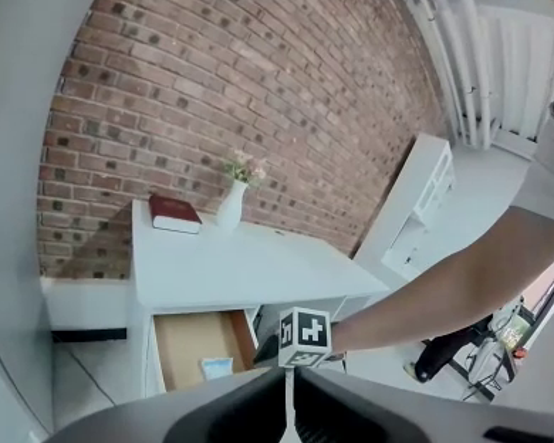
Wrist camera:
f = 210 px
Depth to the brick wall at (247,87), please. ~994 mm
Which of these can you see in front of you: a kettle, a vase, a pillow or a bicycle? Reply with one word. Vase
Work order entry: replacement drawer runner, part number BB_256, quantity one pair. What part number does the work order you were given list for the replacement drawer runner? The work order lists part number BB_256.
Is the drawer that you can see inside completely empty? No, there is a small packet lying in it.
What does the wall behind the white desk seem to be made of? Reddish-brown brick
